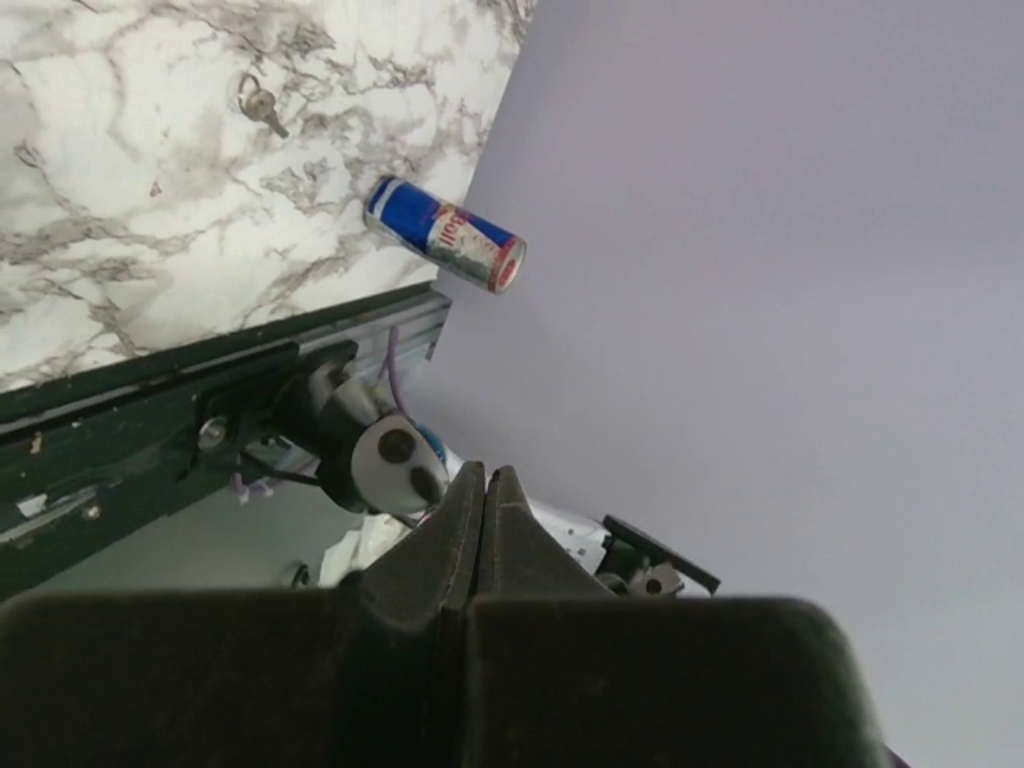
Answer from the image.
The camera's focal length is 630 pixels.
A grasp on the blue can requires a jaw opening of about 50 millimetres.
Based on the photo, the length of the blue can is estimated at 139 millimetres.
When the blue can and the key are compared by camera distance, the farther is the blue can.
